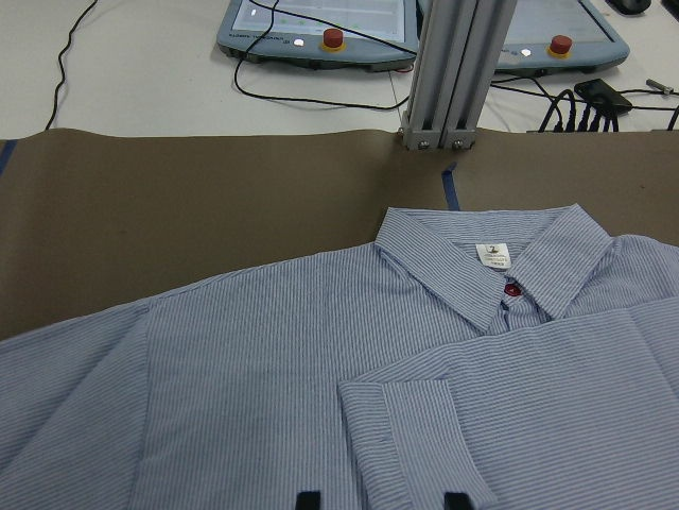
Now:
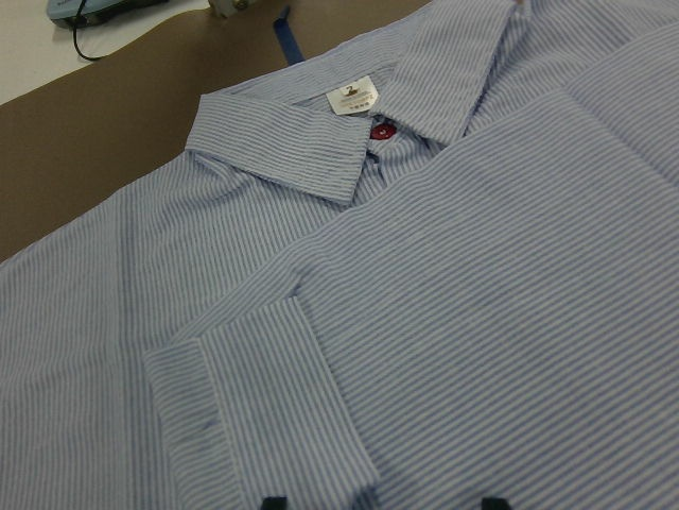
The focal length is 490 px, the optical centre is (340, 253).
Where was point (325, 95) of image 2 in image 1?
[475, 244]
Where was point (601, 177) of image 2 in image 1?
[638, 377]
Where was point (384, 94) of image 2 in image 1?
[517, 264]
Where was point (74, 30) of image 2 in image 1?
[237, 61]
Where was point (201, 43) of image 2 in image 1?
[387, 161]
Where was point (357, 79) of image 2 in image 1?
[498, 242]
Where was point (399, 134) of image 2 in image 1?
[522, 296]
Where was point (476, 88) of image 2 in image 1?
[577, 287]
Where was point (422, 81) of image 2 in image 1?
[543, 265]
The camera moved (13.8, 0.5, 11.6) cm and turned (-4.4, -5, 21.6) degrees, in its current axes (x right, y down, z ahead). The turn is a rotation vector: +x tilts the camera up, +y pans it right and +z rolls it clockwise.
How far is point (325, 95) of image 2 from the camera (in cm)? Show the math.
In image 1: (475, 244)
Lens distortion: small
Without the rotation = (475, 244) rotated by (4.4, 5, -21.6) degrees = (502, 147)
Disparity in x = 502 − 325 = 177 px
Pixels from centre = 502 − 340 = 162 px
Depth = (focal length × move right − pixels from centre × move ahead) / disparity = (490 × 13.8 − 162 × 11.6) / 177 = (6762 − 1879.2) / 177 = 4882.8 / 177 = 27.6 cm
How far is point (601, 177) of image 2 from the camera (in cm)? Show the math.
In image 1: (638, 377)
Lens distortion: small
Without the rotation = (638, 377) rotated by (4.4, 5, -21.6) degrees = (716, 213)
Disparity in x = 716 − 601 = 115 px
Pixels from centre = 716 − 340 = 376 px
Depth = (focal length × move right − pixels from centre × move ahead) / disparity = (490 × 13.8 − 376 × 11.6) / 115 = (6762 − 4361.6) / 115 = 2400.4 / 115 = 20.9 cm
